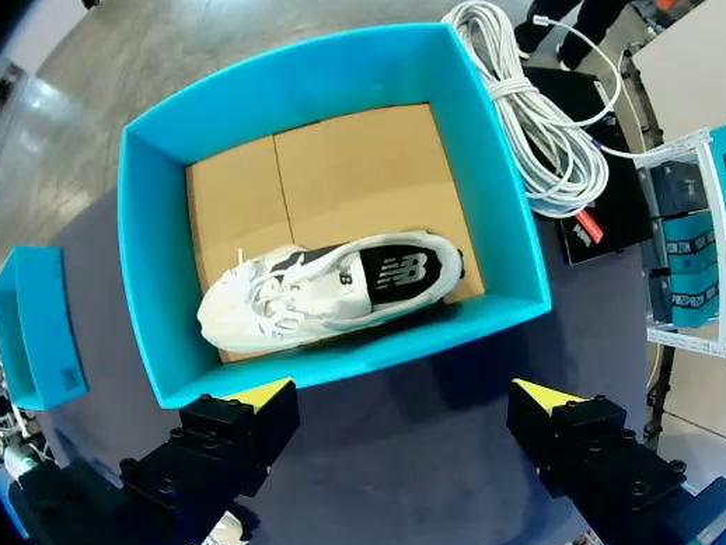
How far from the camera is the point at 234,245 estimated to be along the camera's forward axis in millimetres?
354

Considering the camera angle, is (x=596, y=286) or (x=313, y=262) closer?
(x=313, y=262)

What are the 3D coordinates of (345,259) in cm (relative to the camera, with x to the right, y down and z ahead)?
(-1.5, -1.1, 25.6)

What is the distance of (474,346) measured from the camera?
1.132ft

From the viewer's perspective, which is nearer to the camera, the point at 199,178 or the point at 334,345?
the point at 334,345

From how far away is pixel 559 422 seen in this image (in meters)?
0.060

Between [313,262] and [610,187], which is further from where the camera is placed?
[610,187]

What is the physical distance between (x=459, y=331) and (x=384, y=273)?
108mm

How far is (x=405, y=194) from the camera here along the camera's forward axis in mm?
349

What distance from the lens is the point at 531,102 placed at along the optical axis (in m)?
0.289

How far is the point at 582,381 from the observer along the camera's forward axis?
33.7 centimetres

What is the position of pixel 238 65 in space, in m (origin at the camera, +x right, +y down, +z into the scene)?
(-0.129, -0.199, 0.217)

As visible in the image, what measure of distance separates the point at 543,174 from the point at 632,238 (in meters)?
0.241

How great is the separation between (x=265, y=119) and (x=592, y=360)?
1.884ft

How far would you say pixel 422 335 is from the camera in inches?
9.35

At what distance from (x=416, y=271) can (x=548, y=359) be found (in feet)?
0.786

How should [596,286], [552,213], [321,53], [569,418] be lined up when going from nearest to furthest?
1. [569,418]
2. [321,53]
3. [552,213]
4. [596,286]

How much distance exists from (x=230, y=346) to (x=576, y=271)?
1.506ft

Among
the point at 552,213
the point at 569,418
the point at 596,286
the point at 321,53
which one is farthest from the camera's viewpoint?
the point at 596,286

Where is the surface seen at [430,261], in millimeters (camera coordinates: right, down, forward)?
(69, -12, 295)

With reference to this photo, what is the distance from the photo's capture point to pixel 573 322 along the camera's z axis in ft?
1.114

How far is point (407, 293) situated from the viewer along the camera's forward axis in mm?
305

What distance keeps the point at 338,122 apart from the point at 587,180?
317mm
